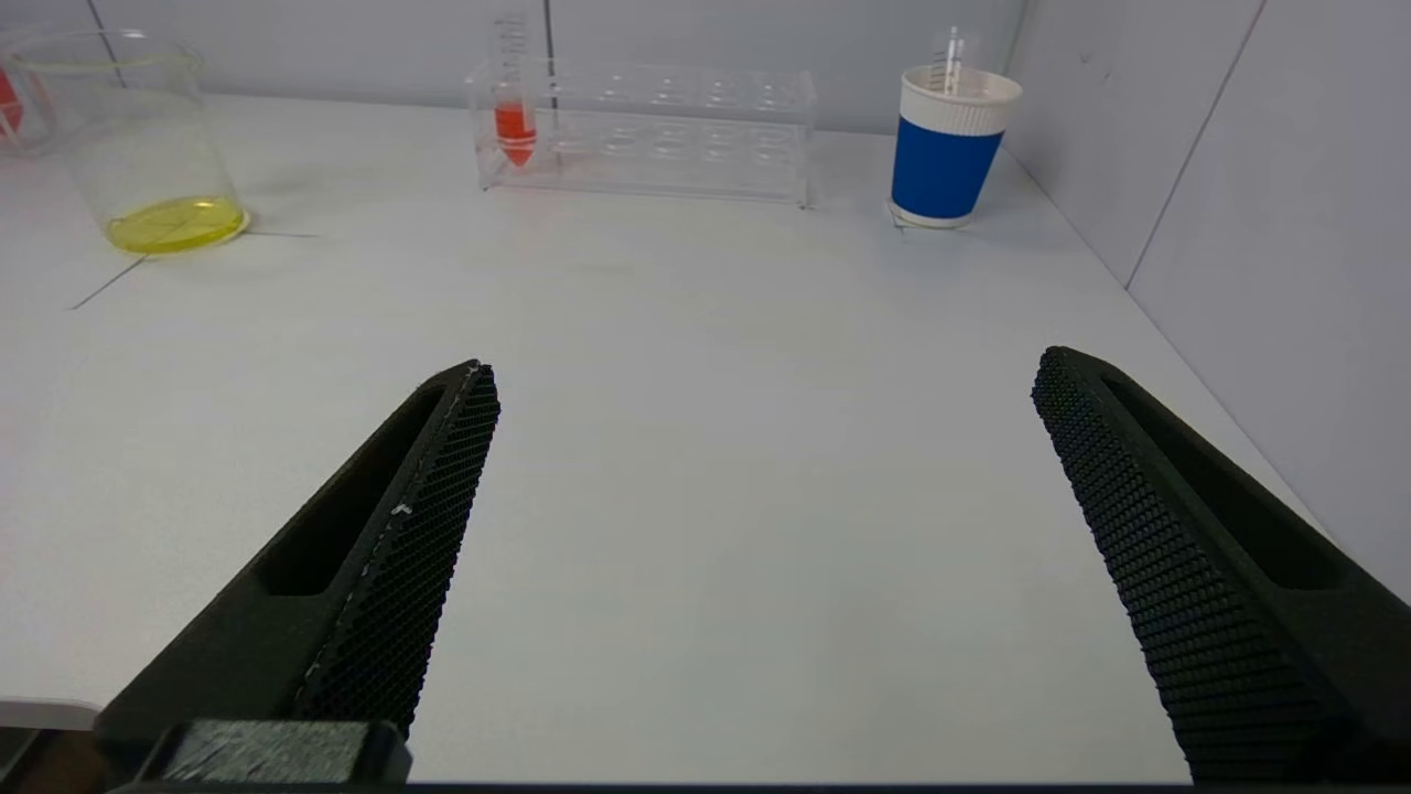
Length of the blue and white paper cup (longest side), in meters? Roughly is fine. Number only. 0.11
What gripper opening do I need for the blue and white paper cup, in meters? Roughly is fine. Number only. 0.06
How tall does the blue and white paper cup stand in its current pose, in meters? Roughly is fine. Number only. 0.09
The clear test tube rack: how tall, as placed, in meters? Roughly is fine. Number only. 0.04
